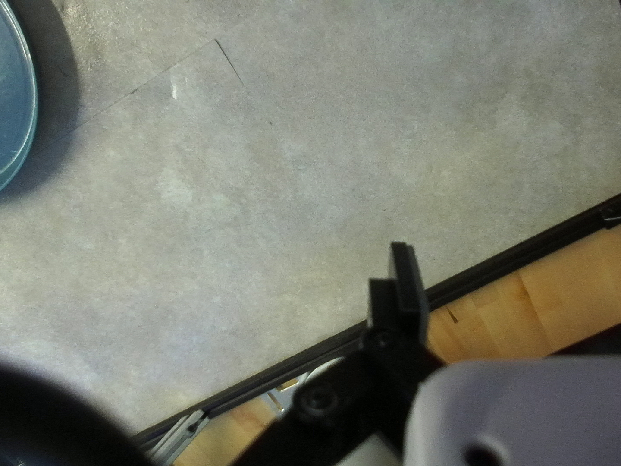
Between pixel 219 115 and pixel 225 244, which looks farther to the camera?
pixel 225 244

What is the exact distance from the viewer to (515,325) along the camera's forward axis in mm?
487

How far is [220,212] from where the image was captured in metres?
0.433

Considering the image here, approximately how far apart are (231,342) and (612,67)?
1.455 ft

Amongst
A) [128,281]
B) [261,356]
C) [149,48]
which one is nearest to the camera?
[149,48]

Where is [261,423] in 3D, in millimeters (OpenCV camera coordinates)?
(-56, 219, 531)

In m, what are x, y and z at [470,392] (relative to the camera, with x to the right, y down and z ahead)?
(0.025, 0.025, 0.071)

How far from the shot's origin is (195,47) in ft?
1.237

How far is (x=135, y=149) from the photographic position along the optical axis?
1.348 ft

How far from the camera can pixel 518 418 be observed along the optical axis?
66 mm

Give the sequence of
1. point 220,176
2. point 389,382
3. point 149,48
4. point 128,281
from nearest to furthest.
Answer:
point 389,382
point 149,48
point 220,176
point 128,281

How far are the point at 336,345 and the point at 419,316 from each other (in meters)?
0.385

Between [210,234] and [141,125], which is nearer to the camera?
[141,125]

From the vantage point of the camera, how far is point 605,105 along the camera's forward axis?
390mm

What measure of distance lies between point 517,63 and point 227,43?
0.799 feet

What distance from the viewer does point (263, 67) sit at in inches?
15.04

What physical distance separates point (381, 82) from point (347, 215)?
0.406 feet

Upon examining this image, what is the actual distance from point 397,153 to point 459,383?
35.4 centimetres

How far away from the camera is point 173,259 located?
1.484ft

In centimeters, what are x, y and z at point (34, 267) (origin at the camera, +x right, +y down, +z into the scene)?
(-26.6, 3.3, 45.7)

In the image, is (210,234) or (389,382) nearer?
(389,382)

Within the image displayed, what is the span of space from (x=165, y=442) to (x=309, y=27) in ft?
1.438

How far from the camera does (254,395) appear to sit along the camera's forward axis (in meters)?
0.503
